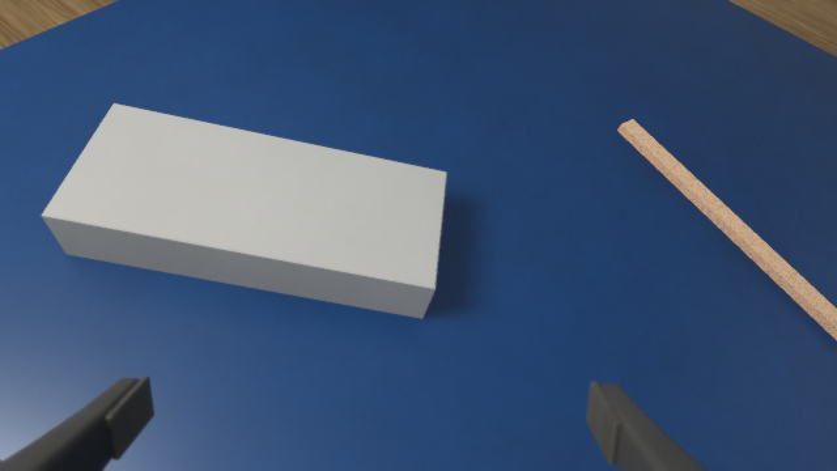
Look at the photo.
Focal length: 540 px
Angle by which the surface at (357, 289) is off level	90 deg
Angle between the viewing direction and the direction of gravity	36 deg
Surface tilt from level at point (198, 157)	0 deg
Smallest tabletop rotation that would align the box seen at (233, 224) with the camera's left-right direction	6 deg
